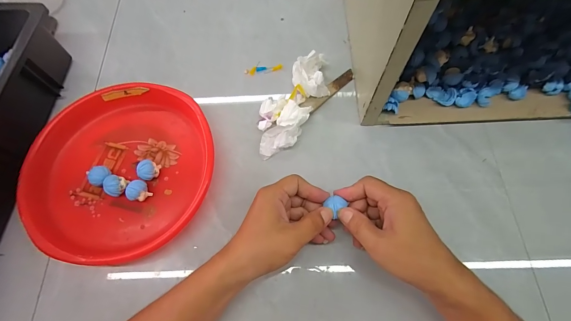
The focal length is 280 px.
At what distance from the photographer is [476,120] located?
0.406 meters

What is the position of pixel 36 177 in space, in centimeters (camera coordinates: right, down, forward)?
(-34.1, 2.3, 39.0)

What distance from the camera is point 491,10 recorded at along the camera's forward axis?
0.443 meters

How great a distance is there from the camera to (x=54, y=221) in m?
0.369

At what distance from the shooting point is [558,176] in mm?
388

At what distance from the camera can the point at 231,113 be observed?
42.7cm

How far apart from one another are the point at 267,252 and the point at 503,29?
18.57 inches

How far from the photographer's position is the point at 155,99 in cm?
42.8

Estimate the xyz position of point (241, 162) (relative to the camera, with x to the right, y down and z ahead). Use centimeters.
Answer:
(-6.3, 0.2, 41.0)

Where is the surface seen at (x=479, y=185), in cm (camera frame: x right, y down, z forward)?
(25.8, 3.4, 37.9)

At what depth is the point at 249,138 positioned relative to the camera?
42.0cm

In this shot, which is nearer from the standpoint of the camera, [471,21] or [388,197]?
[388,197]

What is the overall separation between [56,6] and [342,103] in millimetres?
566

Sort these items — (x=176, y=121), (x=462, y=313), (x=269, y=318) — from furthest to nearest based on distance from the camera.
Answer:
(x=176, y=121) > (x=269, y=318) > (x=462, y=313)

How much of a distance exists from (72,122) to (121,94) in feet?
0.264

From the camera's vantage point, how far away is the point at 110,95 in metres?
0.430

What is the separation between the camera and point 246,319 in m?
0.339

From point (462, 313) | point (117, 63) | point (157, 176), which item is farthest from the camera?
point (117, 63)

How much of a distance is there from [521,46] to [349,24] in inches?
10.28

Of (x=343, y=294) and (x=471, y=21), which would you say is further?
(x=471, y=21)

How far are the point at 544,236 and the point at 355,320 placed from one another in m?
0.256

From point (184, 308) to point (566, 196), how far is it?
1.596 feet

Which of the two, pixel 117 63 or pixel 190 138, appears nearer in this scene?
pixel 190 138
